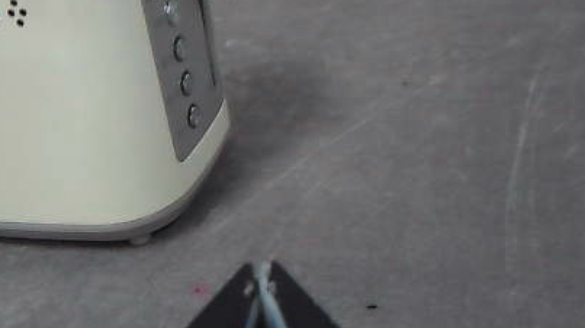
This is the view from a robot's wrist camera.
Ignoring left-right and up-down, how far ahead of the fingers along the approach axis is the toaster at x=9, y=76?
Approximately 8.2 inches.
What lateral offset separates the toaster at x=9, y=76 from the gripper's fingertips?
4.8 inches to the left.
